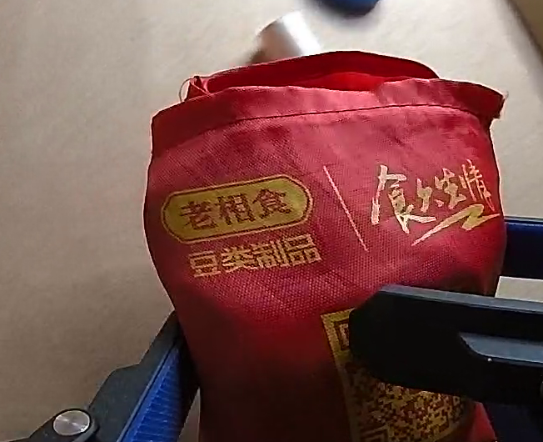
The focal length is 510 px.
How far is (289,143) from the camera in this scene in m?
0.106

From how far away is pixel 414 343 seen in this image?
0.088 m

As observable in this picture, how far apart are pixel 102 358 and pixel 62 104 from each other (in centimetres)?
9.8

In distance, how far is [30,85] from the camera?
0.188 metres

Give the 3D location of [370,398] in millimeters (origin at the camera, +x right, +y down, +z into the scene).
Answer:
(20, 37, 101)

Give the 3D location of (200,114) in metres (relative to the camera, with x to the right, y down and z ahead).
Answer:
(-0.016, -0.023, 0.109)

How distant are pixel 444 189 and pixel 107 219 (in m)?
0.123

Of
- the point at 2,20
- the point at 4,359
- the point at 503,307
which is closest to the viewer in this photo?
the point at 503,307

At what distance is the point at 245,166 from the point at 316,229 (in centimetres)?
1.9

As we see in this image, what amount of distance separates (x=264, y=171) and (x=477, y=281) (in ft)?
0.174

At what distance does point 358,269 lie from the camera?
0.101 metres

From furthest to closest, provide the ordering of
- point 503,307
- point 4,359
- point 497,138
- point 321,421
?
point 497,138, point 4,359, point 321,421, point 503,307

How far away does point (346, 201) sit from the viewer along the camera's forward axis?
104mm

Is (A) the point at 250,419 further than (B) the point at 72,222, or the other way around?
(B) the point at 72,222

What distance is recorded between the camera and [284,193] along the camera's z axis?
104mm

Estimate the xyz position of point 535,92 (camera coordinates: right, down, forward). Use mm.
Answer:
(184, -89, 319)

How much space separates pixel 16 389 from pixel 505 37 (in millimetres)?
365

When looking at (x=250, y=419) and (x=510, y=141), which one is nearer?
(x=250, y=419)

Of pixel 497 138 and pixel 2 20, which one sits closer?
pixel 2 20

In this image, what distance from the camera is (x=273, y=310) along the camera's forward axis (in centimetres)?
10.0

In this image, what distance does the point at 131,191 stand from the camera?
19.0 cm

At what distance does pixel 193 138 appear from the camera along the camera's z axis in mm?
110

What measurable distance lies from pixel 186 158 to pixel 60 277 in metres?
0.089
